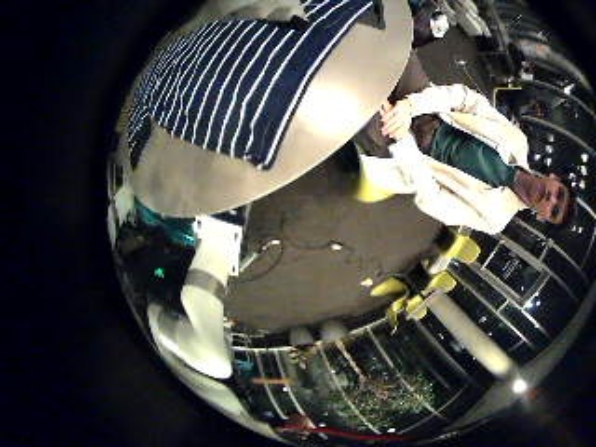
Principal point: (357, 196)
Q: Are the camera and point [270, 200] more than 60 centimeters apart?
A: Yes.
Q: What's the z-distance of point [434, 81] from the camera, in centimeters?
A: 104.8 centimeters.
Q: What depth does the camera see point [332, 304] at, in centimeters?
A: 186.2 centimeters.
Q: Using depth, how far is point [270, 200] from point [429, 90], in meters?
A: 1.134 meters.
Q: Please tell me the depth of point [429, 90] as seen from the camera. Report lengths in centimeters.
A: 41.8 centimeters.
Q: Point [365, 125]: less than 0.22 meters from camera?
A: No.
